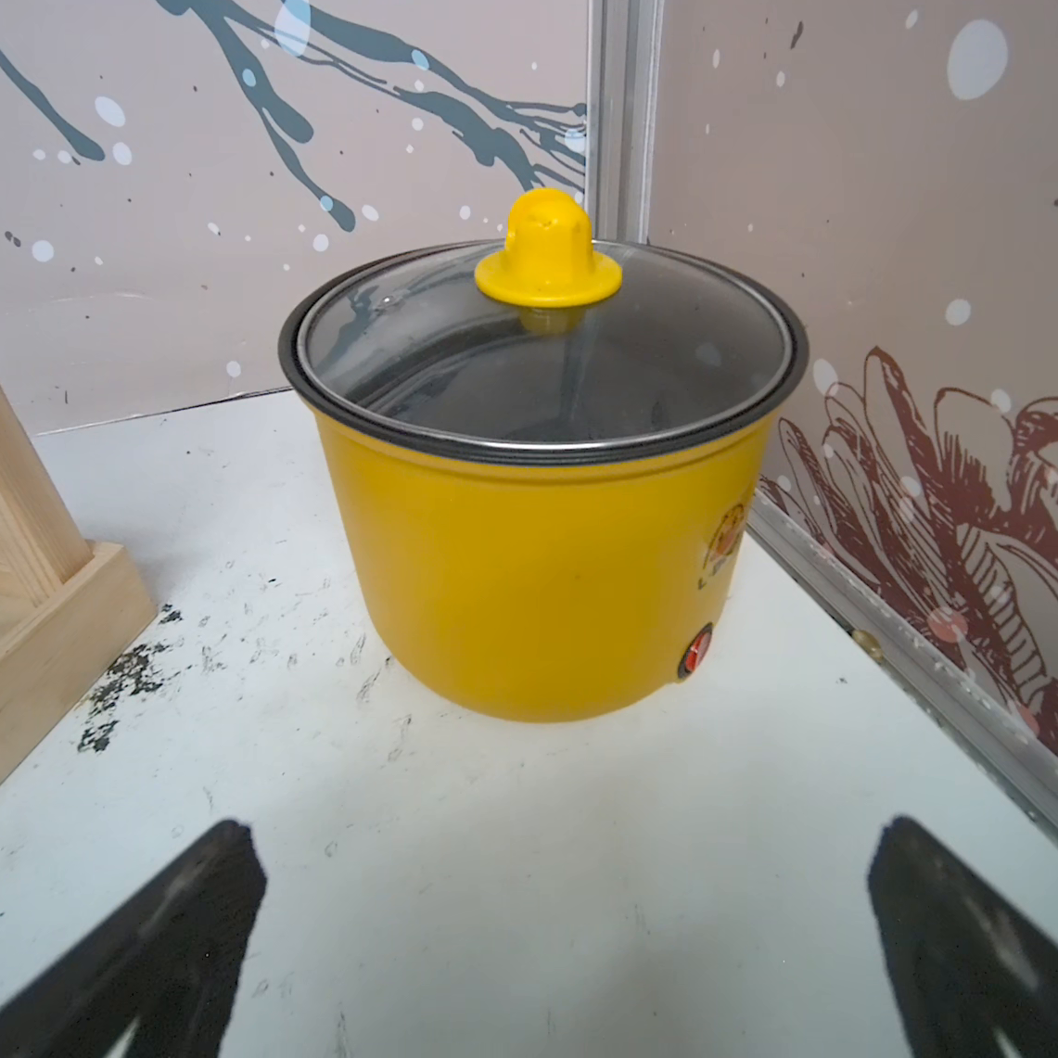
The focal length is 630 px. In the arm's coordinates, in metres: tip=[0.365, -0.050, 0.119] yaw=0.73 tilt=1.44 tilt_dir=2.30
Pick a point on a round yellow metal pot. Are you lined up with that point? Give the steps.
Round yellow metal pot: pixel (548, 572)
Going straight down, the gripper lands: below the image
Error right in the image ≈ -0.005 m
Error up in the image ≈ 0.085 m
Image right, in the arm's axes = (cos(yaw), sin(yaw)) = (cos(0.73), sin(0.73)) = (0.745, 0.667)
Image up, in the arm's axes = (-sin(yaw), cos(yaw)) = (-0.667, 0.745)
Move = error right × image right + error up × image up = -0.005 × (0.745, 0.667) + 0.085 × (-0.667, 0.745) = (-0.060, 0.060) m
Goal = tip + move = (0.365, -0.050) + (-0.060, 0.060) = (0.305, 0.010) m
Distance to move = √((-0.060)² + 0.060²) = 0.085 m
Lined up (within 0.02 m)? 0.085 ≥ 0.02, so no
